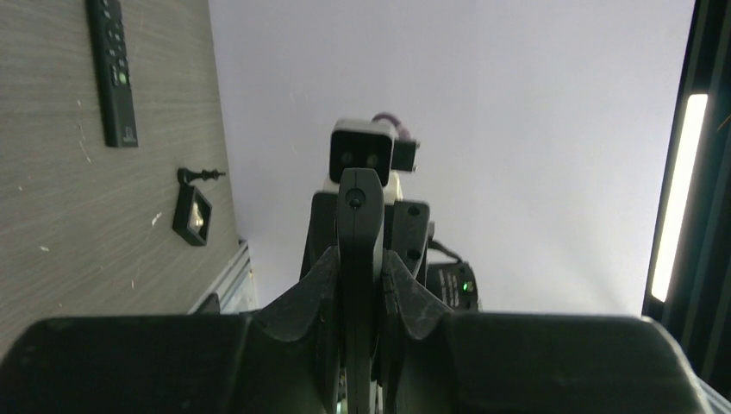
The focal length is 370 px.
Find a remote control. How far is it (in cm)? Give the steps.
Position in the image: (120, 111)
Edge pixels: (96, 75), (128, 71)
Size in pixels = √((128 − 96)² + (75 − 71)²) = 32 px
Physical size ≈ 3.1 cm
Distance from the camera = focal length × physical size ÷ size in pixels = 370 × 3.1 ÷ 32 = 35.8 cm
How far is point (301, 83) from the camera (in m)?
0.730
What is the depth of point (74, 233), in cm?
33.0
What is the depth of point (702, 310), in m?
1.890
